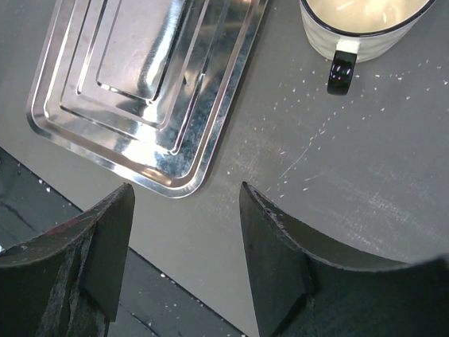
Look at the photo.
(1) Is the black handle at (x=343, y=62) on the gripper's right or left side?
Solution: right
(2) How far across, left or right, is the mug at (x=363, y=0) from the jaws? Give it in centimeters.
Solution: right 15.5 cm
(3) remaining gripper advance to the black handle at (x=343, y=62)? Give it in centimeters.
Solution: about 10.2 cm
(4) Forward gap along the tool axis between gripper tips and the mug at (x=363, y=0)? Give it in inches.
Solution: about 7.7 in
